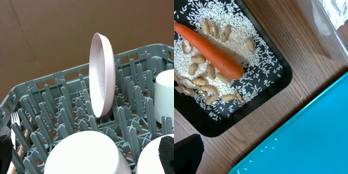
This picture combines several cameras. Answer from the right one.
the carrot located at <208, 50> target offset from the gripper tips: 11 centimetres left, 2 centimetres up, 17 centimetres forward
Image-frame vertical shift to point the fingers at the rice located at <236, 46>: up
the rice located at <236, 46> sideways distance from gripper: 7 centimetres left
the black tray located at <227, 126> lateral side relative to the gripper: left
